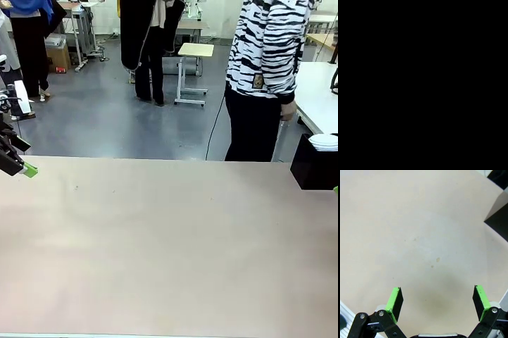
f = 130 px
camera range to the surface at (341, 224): 34.8 cm
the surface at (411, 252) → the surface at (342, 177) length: 42.2 cm
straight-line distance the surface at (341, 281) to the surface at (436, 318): 30.7 cm
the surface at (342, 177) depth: 36.5 cm
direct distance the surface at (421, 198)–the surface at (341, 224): 26.9 cm
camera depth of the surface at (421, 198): 33.7 cm
